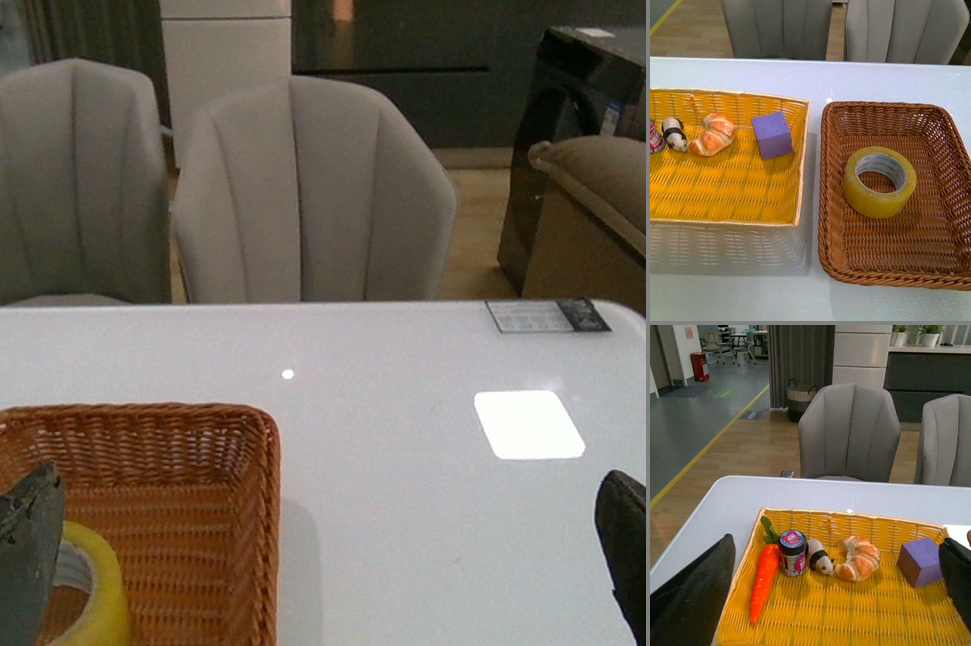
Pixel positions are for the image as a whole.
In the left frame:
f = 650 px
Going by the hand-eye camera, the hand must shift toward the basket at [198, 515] down.
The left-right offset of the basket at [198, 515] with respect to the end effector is 2.8 inches left.
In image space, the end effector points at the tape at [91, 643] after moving down.
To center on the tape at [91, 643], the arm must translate left.
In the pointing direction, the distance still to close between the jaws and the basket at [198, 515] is 11.6 inches.
